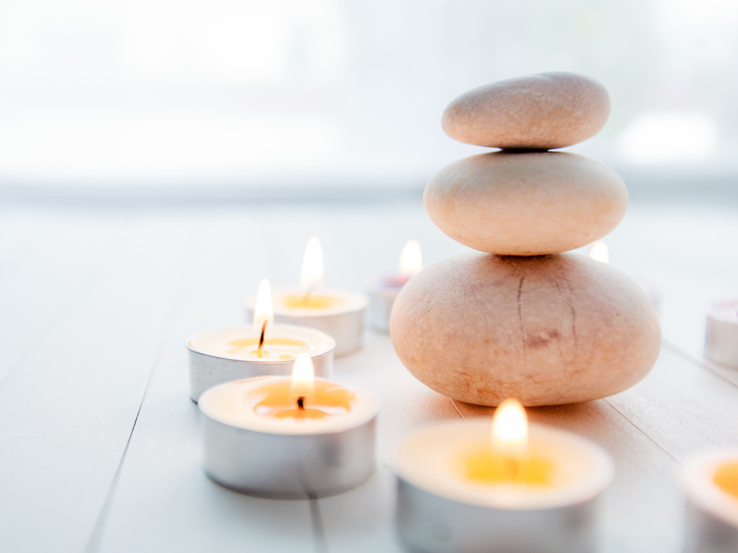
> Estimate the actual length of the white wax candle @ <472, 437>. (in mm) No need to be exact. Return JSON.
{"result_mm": 40}
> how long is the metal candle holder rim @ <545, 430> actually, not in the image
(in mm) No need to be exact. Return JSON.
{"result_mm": 41}
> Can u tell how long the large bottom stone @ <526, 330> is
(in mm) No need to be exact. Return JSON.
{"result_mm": 63}
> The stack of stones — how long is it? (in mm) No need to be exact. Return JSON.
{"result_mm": 76}
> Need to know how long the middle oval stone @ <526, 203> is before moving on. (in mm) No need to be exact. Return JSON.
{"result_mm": 47}
